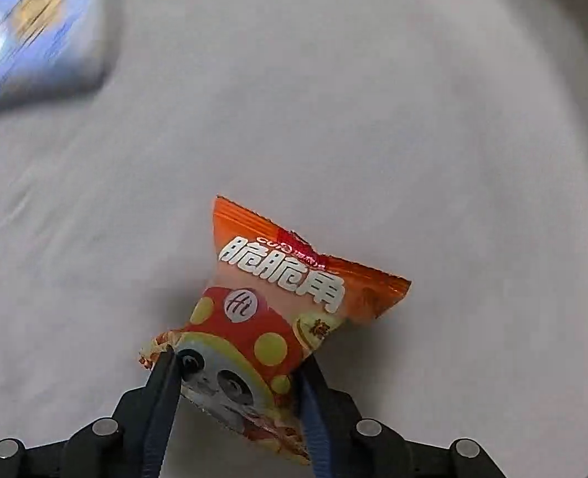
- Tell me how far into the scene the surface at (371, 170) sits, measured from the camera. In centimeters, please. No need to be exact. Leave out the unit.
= 15
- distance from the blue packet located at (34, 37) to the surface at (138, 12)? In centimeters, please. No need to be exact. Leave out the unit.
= 7
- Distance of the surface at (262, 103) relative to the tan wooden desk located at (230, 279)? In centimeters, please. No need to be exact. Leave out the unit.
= not in frame
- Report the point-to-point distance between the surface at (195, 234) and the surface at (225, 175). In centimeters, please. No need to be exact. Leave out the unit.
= 3
